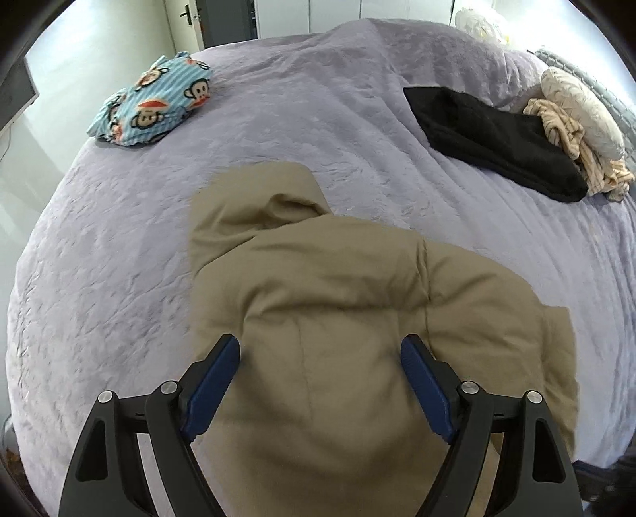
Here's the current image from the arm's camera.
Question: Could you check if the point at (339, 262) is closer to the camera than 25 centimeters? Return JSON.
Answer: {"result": true}

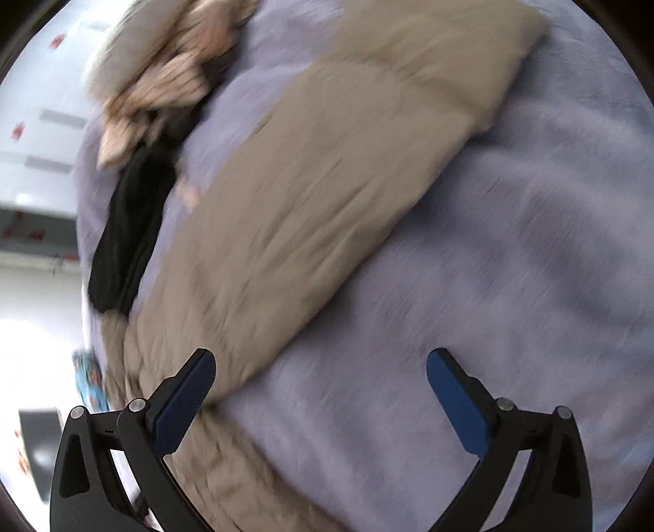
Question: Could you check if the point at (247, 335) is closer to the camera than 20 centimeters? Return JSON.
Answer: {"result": true}

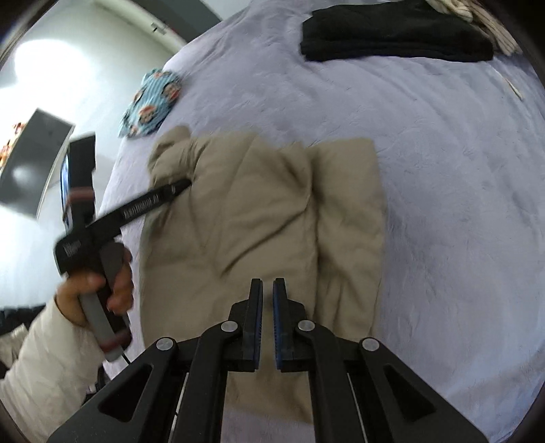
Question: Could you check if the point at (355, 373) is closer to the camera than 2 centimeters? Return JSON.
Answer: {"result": false}

